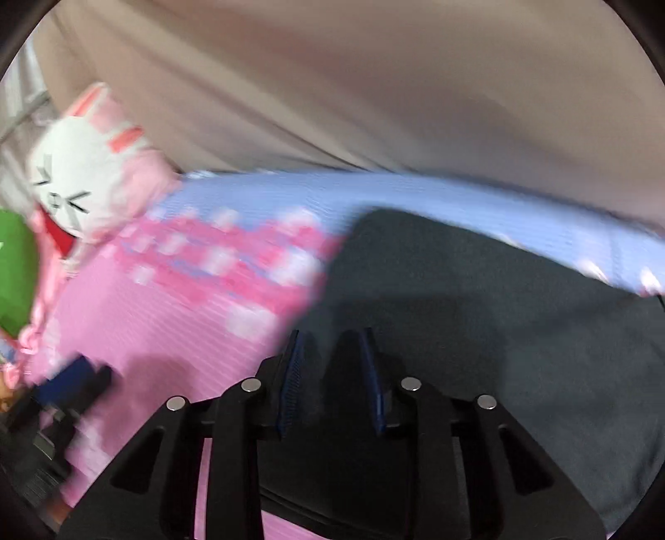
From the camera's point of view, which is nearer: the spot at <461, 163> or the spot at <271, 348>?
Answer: spot at <271, 348>
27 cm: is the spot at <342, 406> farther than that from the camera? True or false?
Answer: False.
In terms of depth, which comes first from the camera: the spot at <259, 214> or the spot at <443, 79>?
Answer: spot at <443, 79>
